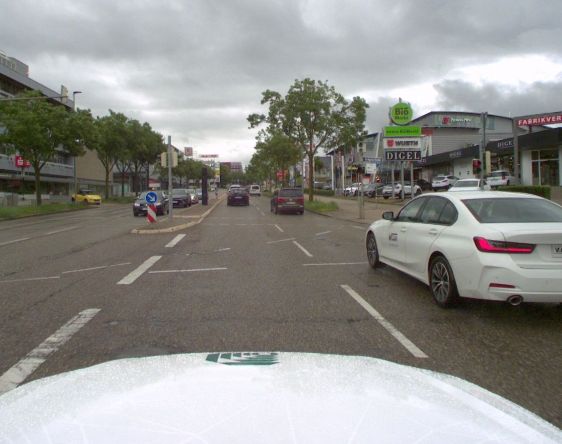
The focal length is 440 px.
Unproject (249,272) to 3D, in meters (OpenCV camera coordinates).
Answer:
(-0.62, 0.88, 8.01)

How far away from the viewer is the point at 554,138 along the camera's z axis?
3529cm

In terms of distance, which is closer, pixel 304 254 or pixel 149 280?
pixel 149 280

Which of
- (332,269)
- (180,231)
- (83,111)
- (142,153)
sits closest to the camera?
(332,269)

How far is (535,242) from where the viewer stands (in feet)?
15.1

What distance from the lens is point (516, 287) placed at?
4604mm

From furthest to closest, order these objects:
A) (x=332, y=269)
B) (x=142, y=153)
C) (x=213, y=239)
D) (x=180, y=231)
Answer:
(x=142, y=153)
(x=180, y=231)
(x=213, y=239)
(x=332, y=269)

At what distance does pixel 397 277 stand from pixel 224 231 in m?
8.85

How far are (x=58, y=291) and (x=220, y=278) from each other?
8.47ft

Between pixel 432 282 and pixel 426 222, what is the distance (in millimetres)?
858

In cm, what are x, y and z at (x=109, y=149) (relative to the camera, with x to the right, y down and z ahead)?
(-2065, -857, 5015)

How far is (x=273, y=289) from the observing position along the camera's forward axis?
6.64 meters

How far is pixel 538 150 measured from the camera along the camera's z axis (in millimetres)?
47584

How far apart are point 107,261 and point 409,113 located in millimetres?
32649

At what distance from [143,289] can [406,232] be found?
4.07 metres

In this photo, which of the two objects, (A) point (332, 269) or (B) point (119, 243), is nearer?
(A) point (332, 269)

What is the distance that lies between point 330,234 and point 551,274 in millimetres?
10446

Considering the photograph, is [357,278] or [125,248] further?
[125,248]

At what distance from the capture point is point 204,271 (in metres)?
8.14

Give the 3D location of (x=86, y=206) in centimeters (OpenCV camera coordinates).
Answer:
(-1781, -134, 3844)

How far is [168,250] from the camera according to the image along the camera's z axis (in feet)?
35.1

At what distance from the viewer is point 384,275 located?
7.86 m

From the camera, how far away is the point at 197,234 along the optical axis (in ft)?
48.1
